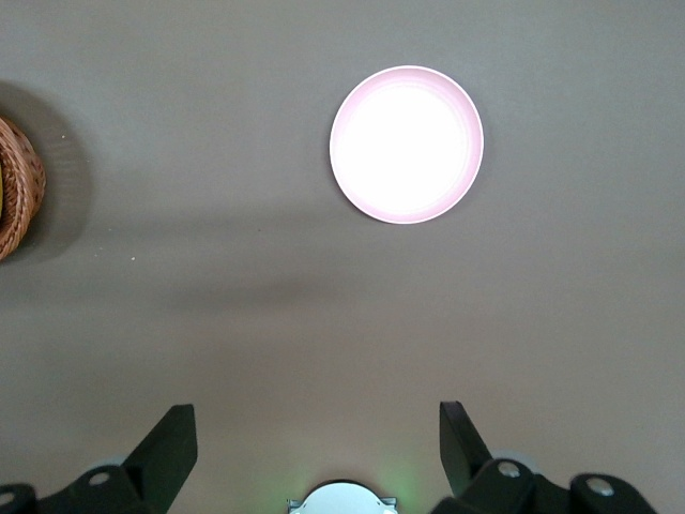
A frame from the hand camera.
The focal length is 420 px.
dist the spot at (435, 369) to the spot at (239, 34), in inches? roughly 21.2 inches
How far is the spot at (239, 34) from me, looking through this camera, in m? roughly 0.518 meters
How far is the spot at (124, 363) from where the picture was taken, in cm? roughly 63.8 centimeters
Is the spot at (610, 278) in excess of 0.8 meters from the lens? nope
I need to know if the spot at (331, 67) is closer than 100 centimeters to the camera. yep
